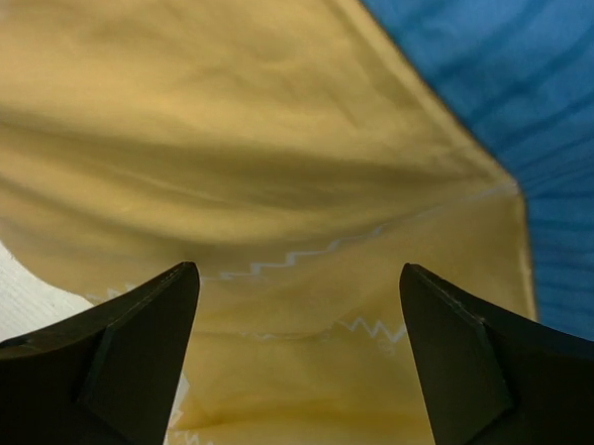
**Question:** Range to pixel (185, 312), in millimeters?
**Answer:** About 136 millimeters.

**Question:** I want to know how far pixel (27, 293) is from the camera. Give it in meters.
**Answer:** About 0.311 meters from the camera.

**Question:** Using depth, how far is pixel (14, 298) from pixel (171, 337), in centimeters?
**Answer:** About 26.2 centimeters.

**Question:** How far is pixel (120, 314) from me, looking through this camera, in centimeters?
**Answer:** 9.4 centimeters or so.

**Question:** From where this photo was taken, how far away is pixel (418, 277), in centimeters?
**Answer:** About 12.6 centimeters.

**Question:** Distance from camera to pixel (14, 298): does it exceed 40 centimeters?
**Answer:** Nope

